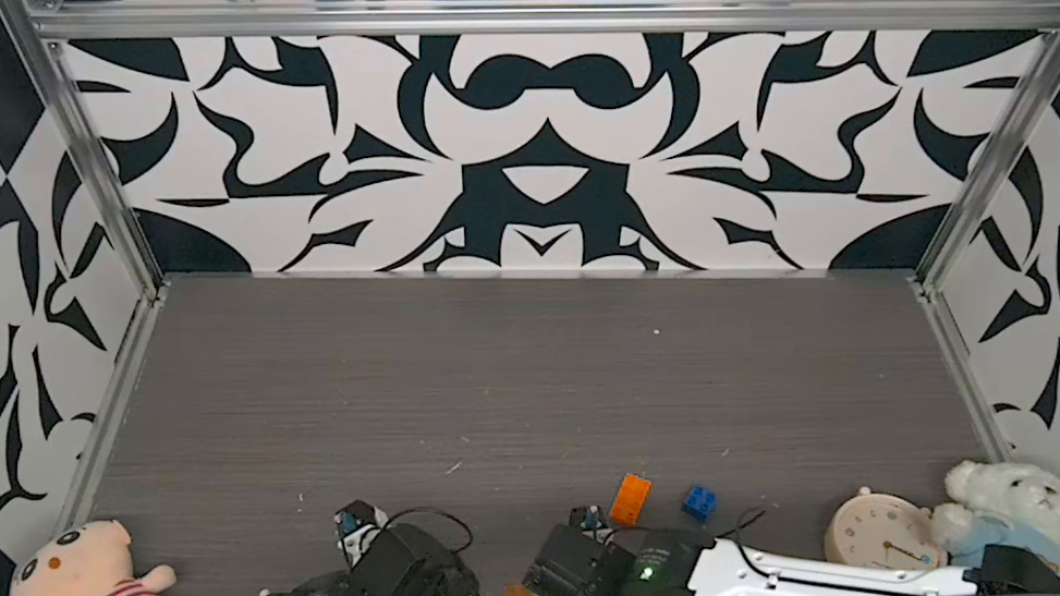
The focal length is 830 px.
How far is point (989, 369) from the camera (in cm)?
116.5
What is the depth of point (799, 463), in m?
1.033
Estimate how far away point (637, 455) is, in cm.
103.4
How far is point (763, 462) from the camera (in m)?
1.032
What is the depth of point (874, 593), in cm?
50.7
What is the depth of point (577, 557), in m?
0.657
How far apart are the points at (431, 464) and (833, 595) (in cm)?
59.2
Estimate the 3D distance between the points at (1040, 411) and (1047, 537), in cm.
24.1
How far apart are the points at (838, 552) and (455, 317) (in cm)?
61.5
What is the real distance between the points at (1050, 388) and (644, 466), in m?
0.511
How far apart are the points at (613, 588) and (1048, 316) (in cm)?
73.6
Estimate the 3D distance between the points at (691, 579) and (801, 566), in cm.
7.4
